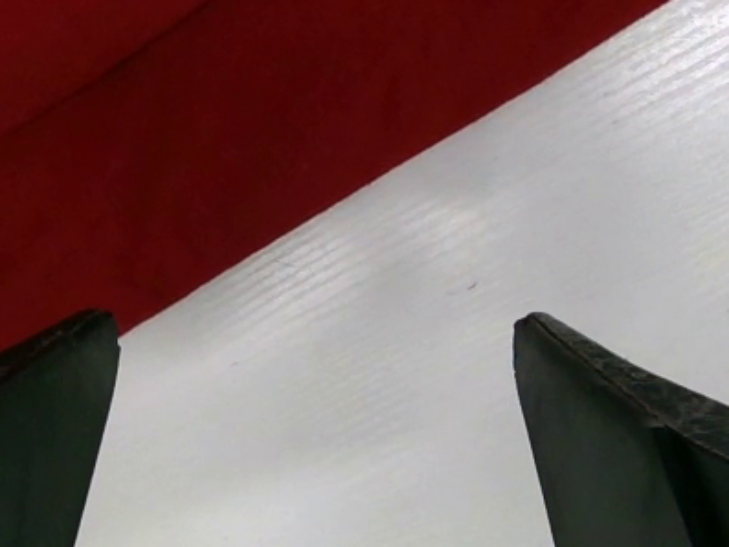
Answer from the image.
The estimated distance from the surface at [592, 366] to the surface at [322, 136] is 10.9 centimeters.
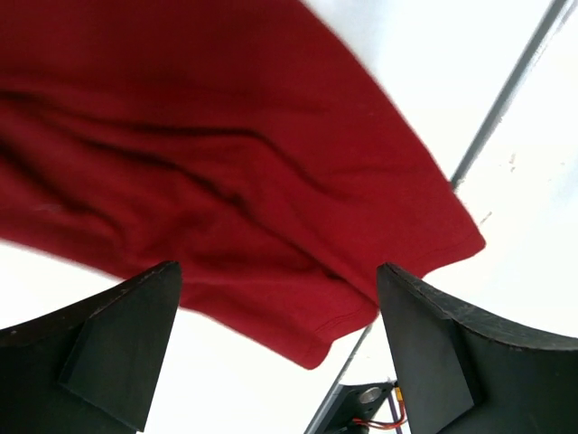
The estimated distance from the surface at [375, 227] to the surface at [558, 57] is 17.0 centimeters.
